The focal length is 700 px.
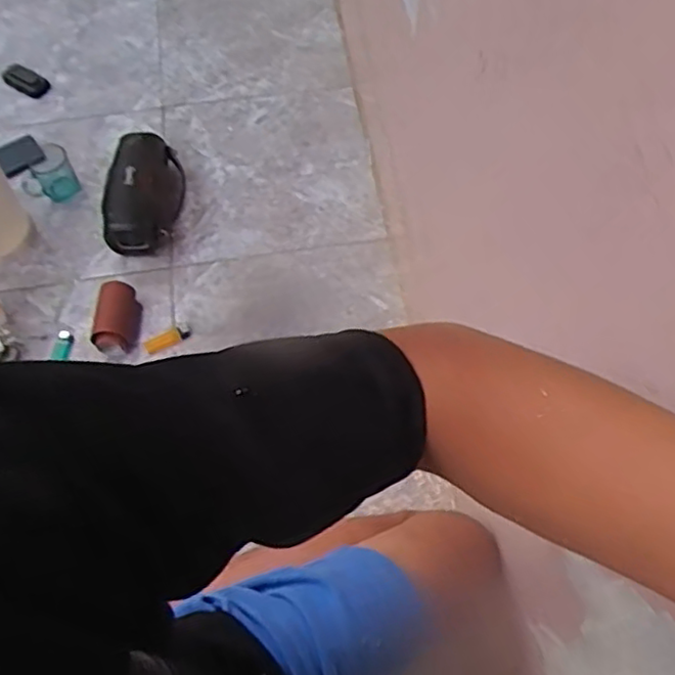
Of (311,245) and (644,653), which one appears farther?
(311,245)

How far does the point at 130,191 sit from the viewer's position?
1212mm

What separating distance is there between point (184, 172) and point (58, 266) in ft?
0.939

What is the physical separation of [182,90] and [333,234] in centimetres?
46.8

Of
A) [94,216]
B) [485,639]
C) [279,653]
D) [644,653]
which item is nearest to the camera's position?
[644,653]

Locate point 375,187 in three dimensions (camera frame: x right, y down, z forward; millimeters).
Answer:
(75, -292, 1366)

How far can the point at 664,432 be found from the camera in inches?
10.42

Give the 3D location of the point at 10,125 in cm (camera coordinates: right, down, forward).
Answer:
(-65.5, -42.5, 140.7)

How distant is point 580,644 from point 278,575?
0.285 meters

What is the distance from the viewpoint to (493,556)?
886mm

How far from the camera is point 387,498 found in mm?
1081

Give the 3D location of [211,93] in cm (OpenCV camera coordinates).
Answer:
(-26.2, -50.6, 145.7)

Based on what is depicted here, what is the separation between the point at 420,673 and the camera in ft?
2.955

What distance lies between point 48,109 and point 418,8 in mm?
794

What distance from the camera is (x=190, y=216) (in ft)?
4.231

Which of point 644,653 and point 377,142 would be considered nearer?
point 644,653

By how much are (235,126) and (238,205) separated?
0.657 ft

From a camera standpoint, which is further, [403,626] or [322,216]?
[322,216]

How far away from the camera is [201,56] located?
146.8 centimetres

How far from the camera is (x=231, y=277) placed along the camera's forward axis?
126.9 centimetres

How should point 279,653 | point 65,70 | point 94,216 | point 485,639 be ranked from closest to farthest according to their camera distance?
1. point 279,653
2. point 485,639
3. point 94,216
4. point 65,70

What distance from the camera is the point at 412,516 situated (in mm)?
845

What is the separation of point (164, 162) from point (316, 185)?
28.5 cm
